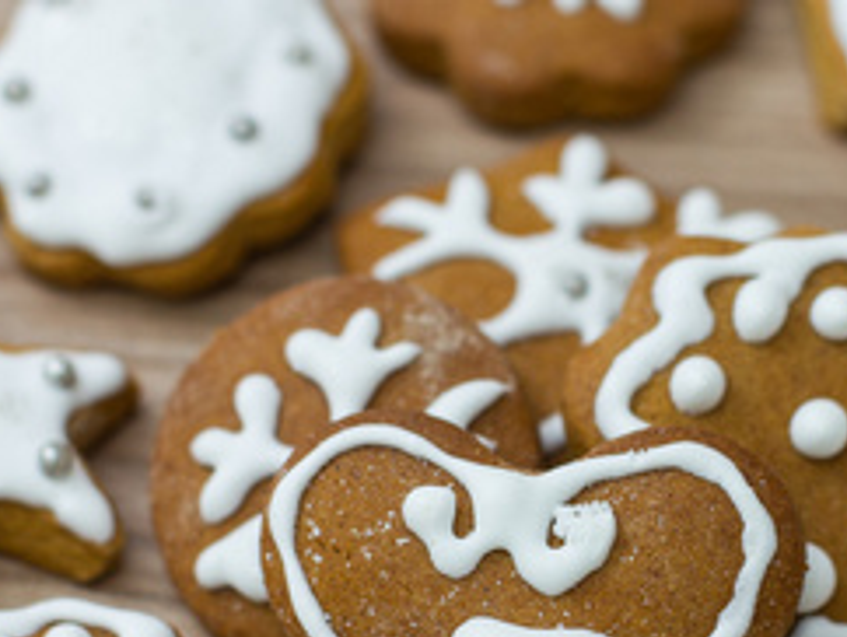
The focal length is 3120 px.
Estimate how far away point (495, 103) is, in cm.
44.2
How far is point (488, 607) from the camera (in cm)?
36.1
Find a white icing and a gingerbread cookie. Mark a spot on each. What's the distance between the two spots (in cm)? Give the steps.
White icing: at (533, 565), depth ~ 36.1 cm
Gingerbread cookie: at (526, 624), depth ~ 35.9 cm
Difference in the image plane ~ 0.7 cm
Depth difference = 36.1 - 35.9 = 0.2 cm
Total distance = sqrt(difference in the image plane**2 + depth difference**2) = sqrt(0.7**2 + 0.2**2) = 0.7 cm
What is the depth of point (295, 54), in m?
0.429
